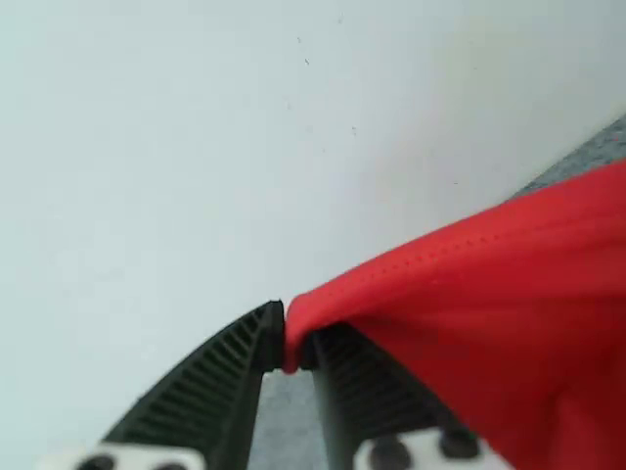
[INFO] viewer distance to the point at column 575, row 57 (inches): 11.3
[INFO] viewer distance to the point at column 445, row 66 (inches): 10.7
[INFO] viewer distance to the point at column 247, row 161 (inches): 11.2
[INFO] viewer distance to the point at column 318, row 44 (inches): 10.0
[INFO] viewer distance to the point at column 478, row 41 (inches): 10.6
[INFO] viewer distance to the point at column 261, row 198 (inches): 11.8
